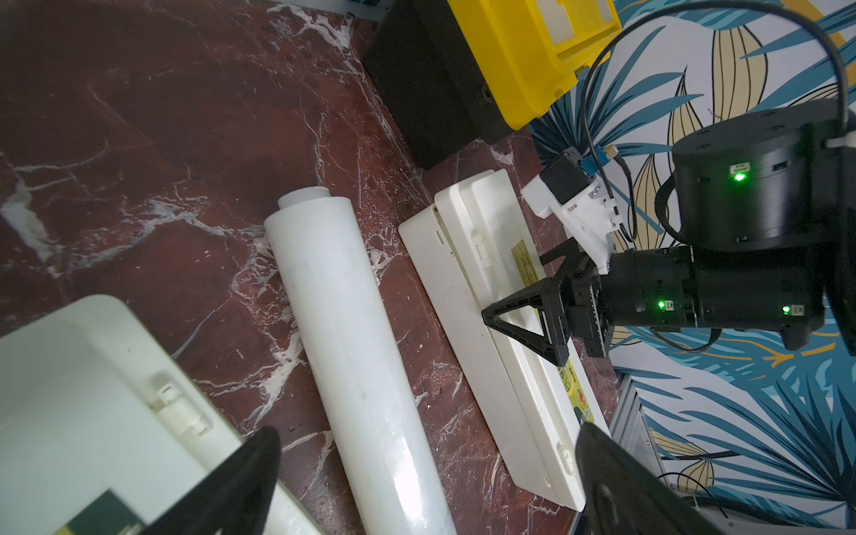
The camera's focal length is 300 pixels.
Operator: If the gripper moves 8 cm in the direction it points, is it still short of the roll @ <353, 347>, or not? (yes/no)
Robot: Yes.
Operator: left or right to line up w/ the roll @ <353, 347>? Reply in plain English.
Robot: Left for the roll @ <353, 347>.
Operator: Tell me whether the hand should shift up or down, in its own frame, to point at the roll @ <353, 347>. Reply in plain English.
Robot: Move the gripper down.
